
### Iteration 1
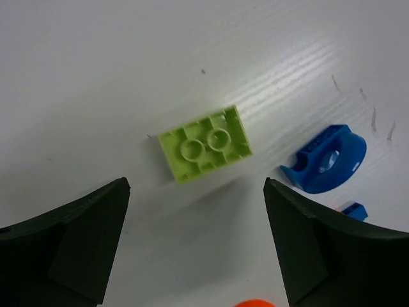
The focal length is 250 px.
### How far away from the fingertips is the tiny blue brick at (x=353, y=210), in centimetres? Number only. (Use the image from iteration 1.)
11.8


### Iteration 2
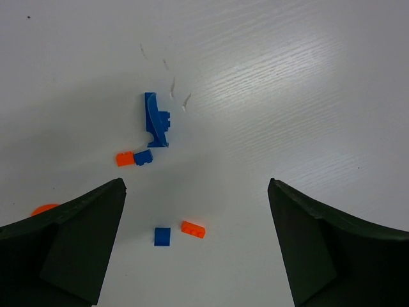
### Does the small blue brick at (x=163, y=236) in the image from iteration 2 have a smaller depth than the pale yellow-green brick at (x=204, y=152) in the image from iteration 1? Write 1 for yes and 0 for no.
0

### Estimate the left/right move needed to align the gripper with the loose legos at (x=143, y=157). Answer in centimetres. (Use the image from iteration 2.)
left: 5.2

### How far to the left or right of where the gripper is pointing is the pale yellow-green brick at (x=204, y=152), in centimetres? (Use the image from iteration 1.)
right: 0.6

